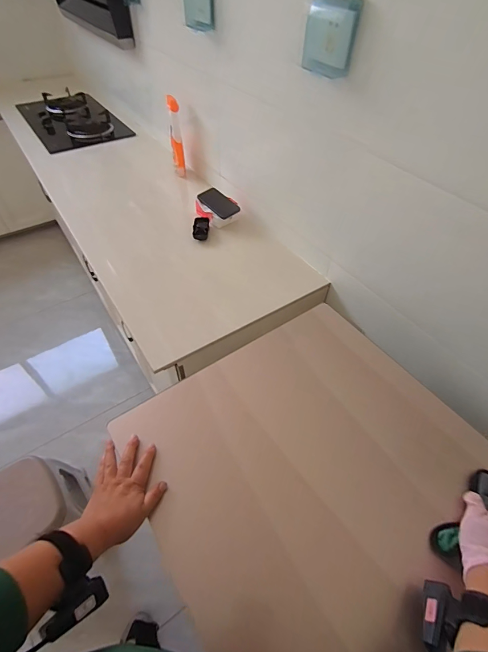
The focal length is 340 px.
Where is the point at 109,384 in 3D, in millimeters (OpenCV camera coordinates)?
(-597, 260, 1491)

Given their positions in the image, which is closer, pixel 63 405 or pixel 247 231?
pixel 247 231

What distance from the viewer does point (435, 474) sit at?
533 mm

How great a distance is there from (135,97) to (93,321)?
42.63 inches

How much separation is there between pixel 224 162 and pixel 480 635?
1.226m

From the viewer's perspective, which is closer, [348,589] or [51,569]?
[51,569]

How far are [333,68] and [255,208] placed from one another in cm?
45.1

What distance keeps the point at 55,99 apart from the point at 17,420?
1512 mm

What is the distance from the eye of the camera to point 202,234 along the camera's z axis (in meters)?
1.047

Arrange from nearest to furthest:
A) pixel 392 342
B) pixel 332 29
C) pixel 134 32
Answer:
1. pixel 332 29
2. pixel 392 342
3. pixel 134 32

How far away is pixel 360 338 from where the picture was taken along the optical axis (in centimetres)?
72.9

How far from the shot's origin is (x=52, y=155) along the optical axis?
1.348 m

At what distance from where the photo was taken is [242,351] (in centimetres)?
66.9

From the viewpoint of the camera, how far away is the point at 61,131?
4.787 feet

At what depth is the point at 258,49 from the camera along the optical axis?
2.717 ft

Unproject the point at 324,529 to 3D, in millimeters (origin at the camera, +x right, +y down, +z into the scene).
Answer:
(118, 296, 488)

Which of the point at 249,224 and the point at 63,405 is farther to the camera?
the point at 63,405

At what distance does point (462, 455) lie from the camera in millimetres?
540

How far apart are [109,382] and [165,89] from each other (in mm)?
1204

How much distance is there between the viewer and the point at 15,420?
136.3 cm

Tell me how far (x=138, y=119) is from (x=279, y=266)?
1.084 m

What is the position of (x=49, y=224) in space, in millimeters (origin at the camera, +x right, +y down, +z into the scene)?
(-1120, -582, 1928)

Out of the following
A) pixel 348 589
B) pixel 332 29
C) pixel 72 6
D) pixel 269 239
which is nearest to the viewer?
pixel 348 589
